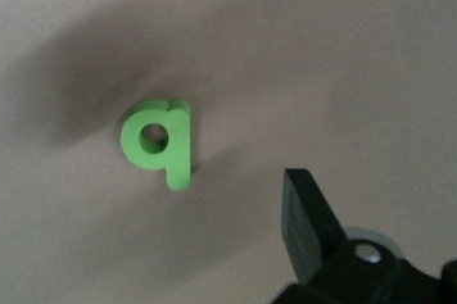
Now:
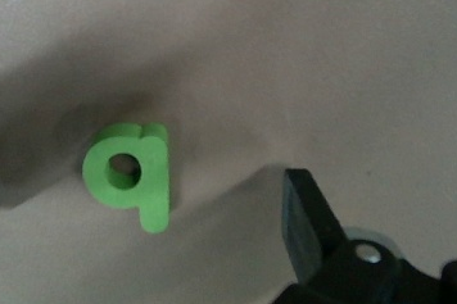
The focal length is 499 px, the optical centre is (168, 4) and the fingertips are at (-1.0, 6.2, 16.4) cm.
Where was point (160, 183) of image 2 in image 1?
[184, 150]
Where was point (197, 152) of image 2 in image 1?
[216, 120]
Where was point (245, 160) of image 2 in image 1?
[257, 129]
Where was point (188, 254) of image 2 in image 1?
[205, 211]
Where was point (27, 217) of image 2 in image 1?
[71, 174]
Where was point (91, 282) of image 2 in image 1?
[124, 232]
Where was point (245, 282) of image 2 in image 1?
[254, 238]
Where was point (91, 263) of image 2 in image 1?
[124, 216]
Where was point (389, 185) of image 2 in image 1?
[377, 156]
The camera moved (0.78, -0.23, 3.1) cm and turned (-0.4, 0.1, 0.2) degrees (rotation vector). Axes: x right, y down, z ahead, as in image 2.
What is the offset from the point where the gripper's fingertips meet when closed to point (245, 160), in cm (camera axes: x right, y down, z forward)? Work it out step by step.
Match in image 1: (257, 129)
Lens distortion: small
Without the rotation = (257, 129) rotated by (0.4, -0.1, -0.2) degrees = (256, 125)
Shift in y = 125 − 160 = -35 px
Pixels from centre = 125 − 4 = 121 px
Depth = (focal length × move down − pixels from centre × move ahead) / shift = (499 × (-0.23) − 121 × 3.1) / (-35) = (-114.77 − 375.1) / (-35) = -489.87 / (-35) = 14.0 cm
Right of the camera = (x − centre x) × depth / focal length = (245 − 168) × 14.0 / 499 = 2.2 cm
Down from the camera = (y − centre y) × depth / focal length = (160 − 4) × 14.0 / 499 = 4.4 cm
From the fingertips = (right, down, depth) − fingertips = (2.2, 4.4, 14.0) − (-1.0, 6.2, 16.4) = (3.2, -1.8, -2.4) cm
Is that point where the fingertips would close? no
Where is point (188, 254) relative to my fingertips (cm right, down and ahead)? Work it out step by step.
Match in image 1: (205, 211)
Lens distortion: small
Without the rotation = (205, 211) rotated by (0.4, -0.1, -0.2) degrees = (205, 207)
Shift in y = 207 − 254 = -47 px
Pixels from centre = 207 − 4 = 203 px
Depth = (focal length × move down − pixels from centre × move ahead) / shift = (499 × (-0.23) − 203 × 3.1) / (-47) = (-114.77 − 629.3) / (-47) = -744.07 / (-47) = 15.8 cm
Right of the camera = (x − centre x) × depth / focal length = (188 − 168) × 15.8 / 499 = 0.6 cm
Down from the camera = (y − centre y) × depth / focal length = (254 − 4) × 15.8 / 499 = 7.9 cm
From the fingertips = (right, down, depth) − fingertips = (0.6, 7.9, 15.8) − (-1.0, 6.2, 16.4) = (1.6, 1.7, -0.6) cm
Is that point where the fingertips would close? maybe
